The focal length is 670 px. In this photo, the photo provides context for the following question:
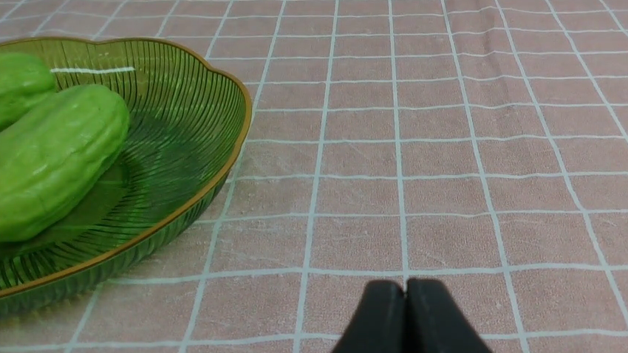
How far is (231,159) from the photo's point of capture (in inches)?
13.67

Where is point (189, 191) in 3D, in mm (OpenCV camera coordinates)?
(-70, 8, 389)

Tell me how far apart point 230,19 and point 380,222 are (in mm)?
298

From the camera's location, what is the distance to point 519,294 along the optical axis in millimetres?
310

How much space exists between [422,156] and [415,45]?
155 mm

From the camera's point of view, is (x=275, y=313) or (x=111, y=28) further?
(x=111, y=28)

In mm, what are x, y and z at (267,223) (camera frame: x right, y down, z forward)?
(-25, 25, 366)

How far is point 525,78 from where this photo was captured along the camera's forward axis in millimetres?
477

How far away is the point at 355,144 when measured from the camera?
0.42 m

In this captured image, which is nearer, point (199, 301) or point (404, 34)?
point (199, 301)

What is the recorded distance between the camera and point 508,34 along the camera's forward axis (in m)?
0.54

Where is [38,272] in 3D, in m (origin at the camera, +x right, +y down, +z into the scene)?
(-0.135, 0.047, 0.349)

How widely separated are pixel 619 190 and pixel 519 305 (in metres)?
0.11

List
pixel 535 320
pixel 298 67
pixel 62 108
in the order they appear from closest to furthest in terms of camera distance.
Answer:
pixel 535 320
pixel 62 108
pixel 298 67

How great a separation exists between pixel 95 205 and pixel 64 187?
0.04m

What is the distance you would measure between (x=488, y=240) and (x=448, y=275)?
0.111 ft

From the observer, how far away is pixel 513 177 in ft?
1.26

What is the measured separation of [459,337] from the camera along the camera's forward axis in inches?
3.62

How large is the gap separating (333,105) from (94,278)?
0.21 metres

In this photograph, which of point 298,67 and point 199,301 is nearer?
point 199,301

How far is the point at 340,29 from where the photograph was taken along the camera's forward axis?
0.56 meters

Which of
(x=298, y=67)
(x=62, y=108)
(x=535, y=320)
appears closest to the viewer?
(x=535, y=320)

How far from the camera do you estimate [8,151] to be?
34.9 cm
